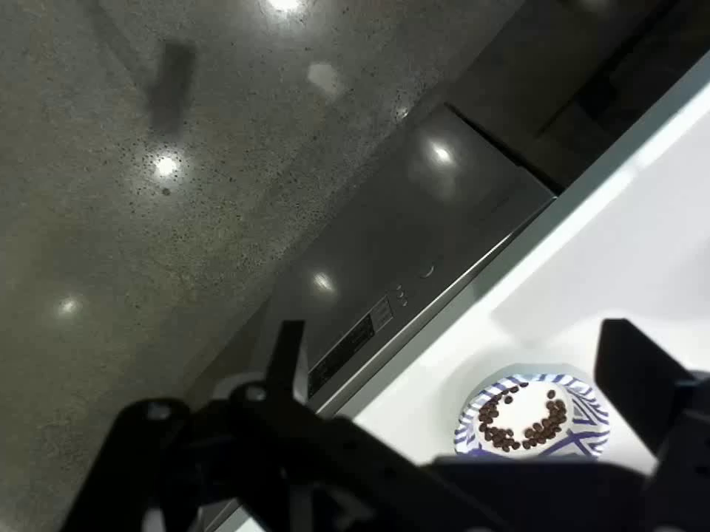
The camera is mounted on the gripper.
The range from the camera to the spot at pixel column 194, row 389 is 5 feet.
The range from the camera to the spot at pixel column 432, row 82 is 4 feet.
The range from the camera to the spot at pixel column 135, row 315 is 5 feet.
The range from the camera to the spot at pixel column 385, row 315 is 2 feet.
